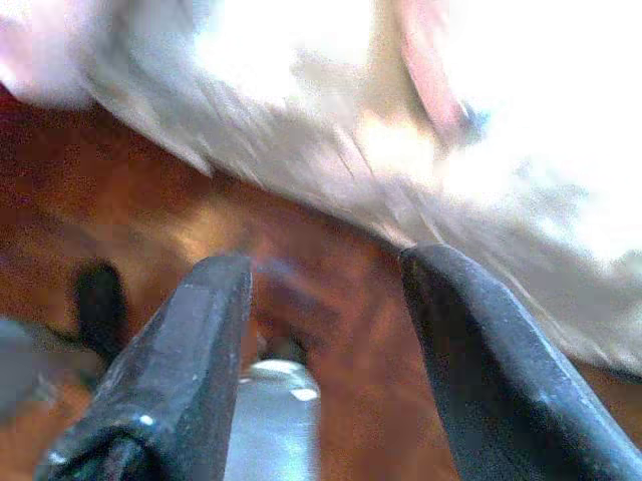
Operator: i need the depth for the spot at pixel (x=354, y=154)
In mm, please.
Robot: Roughly 280mm
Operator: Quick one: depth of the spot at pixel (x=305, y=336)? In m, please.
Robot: Roughly 0.651m
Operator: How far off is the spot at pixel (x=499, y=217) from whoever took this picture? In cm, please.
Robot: Roughly 28.2cm
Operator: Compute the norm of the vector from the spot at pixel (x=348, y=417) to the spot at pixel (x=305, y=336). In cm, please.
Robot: Roughly 15.0cm
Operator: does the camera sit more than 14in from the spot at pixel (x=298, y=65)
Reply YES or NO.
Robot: NO
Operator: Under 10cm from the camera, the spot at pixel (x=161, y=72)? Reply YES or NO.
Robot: NO
